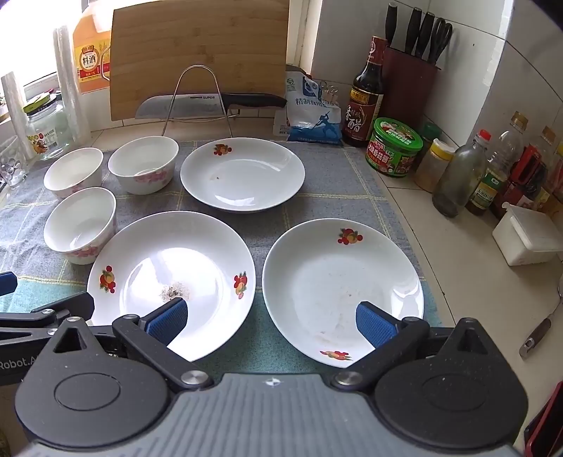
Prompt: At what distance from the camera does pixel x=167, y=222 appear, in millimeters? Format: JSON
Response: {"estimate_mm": 294}

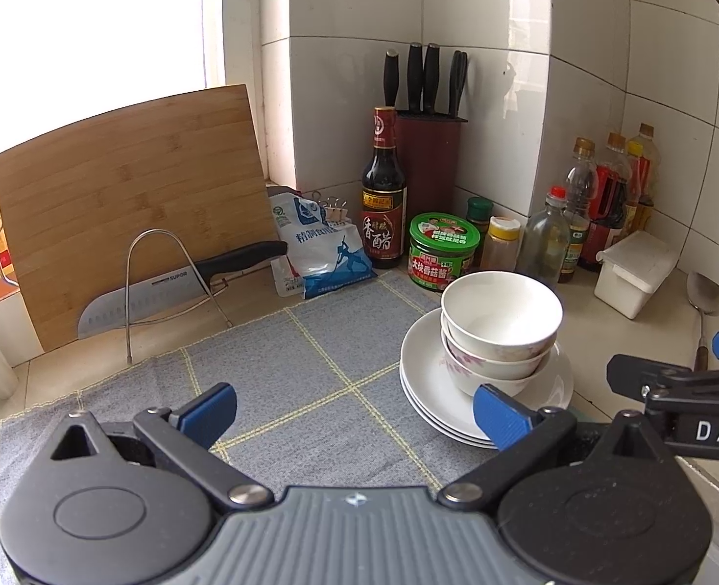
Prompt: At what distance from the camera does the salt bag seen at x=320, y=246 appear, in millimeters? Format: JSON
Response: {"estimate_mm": 500}

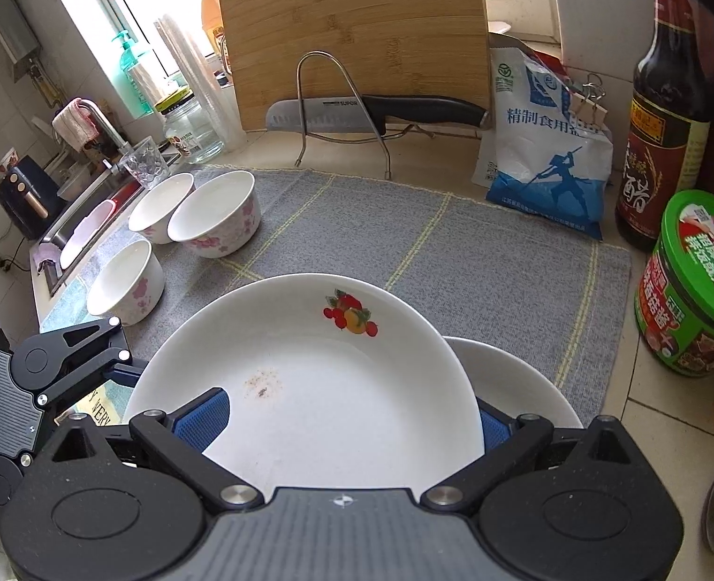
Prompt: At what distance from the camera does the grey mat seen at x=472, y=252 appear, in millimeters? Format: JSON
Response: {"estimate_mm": 270}

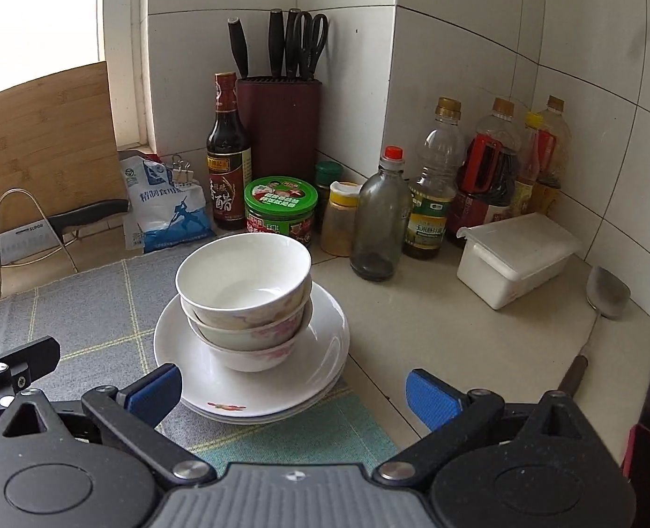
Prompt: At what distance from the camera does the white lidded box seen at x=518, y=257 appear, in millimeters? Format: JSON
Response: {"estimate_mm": 406}

